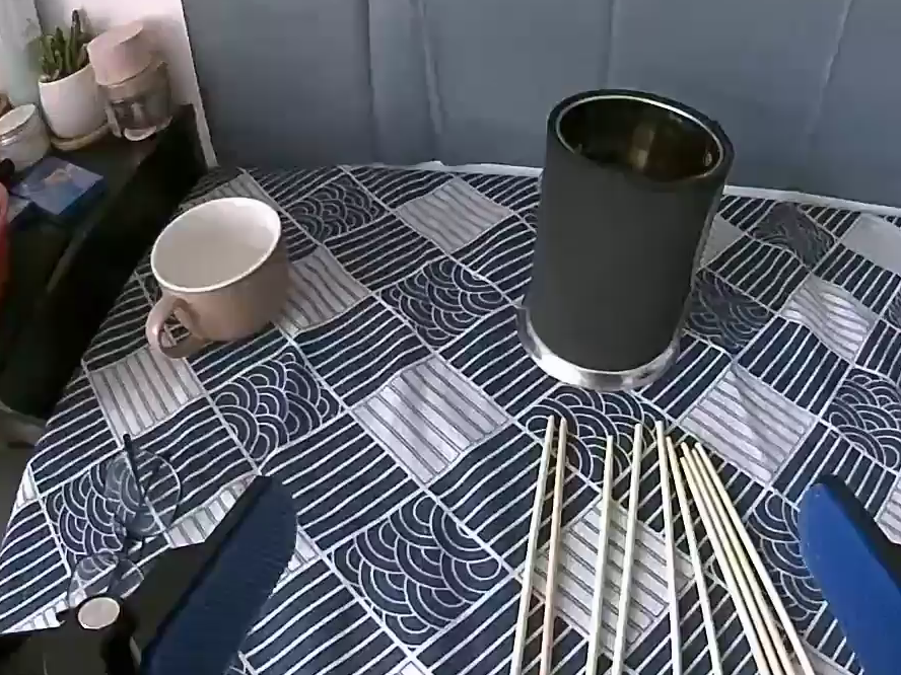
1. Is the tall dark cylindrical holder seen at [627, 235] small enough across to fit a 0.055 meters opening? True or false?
false
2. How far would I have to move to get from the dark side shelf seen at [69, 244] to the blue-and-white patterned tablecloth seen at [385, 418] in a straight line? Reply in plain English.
Just about 0.293 meters.
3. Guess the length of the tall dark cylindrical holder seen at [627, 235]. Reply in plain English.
0.197 meters, roughly.
